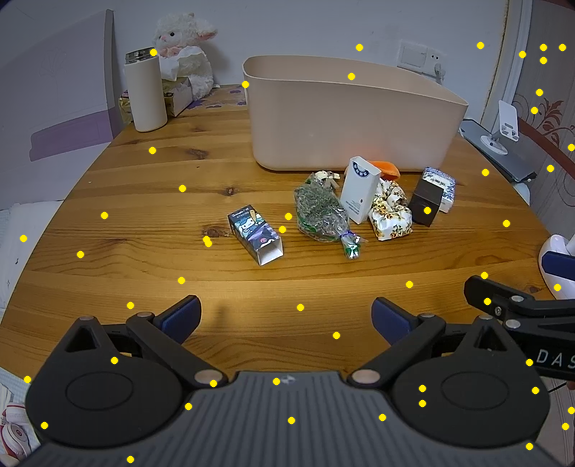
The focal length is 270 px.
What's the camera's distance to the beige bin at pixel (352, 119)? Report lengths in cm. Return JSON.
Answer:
{"estimate_cm": 26.4}
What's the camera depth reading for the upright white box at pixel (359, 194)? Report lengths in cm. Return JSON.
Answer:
{"estimate_cm": 24.4}
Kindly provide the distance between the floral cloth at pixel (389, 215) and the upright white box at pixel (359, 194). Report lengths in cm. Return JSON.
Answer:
{"estimate_cm": 3.6}
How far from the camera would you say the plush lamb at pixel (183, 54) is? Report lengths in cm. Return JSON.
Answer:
{"estimate_cm": 44.6}
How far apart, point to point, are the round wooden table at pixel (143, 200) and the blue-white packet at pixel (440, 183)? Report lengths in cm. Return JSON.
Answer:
{"estimate_cm": 35.7}
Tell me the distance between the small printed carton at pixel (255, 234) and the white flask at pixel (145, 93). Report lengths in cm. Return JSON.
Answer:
{"estimate_cm": 35.6}
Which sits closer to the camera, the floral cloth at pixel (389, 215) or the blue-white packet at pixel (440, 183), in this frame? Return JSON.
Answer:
{"estimate": "floral cloth"}
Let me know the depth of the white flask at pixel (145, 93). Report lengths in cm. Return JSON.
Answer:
{"estimate_cm": 36.5}
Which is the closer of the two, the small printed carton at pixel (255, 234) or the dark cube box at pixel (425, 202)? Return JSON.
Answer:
{"estimate": "small printed carton"}
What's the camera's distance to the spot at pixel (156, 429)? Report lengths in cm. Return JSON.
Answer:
{"estimate_cm": 3.8}
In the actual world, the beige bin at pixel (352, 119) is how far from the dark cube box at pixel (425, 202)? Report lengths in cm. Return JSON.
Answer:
{"estimate_cm": 11.8}
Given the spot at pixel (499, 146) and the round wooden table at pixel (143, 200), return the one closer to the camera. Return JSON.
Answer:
{"estimate": "round wooden table at pixel (143, 200)"}
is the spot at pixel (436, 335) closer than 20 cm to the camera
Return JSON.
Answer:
{"estimate": true}
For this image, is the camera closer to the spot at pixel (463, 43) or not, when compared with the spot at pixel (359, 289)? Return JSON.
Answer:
{"estimate": false}
